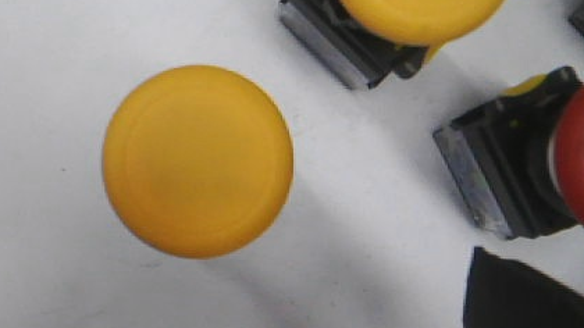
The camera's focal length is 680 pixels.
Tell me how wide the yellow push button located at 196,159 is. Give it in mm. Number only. 38
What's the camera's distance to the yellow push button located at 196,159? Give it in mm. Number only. 135
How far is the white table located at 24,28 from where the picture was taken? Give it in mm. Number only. 207
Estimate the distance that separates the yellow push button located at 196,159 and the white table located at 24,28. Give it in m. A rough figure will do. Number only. 0.10
